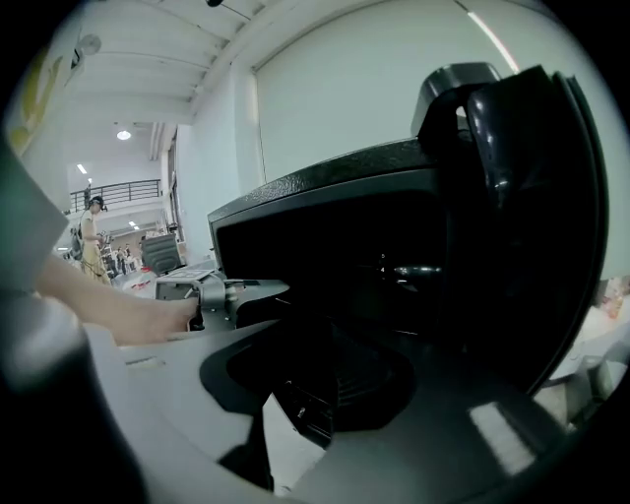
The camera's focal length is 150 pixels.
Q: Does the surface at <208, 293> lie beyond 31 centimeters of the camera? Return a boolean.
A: False
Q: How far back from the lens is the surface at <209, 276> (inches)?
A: 6.7 inches
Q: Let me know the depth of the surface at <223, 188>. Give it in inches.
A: 39.0 inches
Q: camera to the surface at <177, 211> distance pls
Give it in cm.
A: 209.0 centimeters
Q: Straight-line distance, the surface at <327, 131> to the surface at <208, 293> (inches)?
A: 34.2 inches
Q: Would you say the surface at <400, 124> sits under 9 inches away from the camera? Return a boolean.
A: False
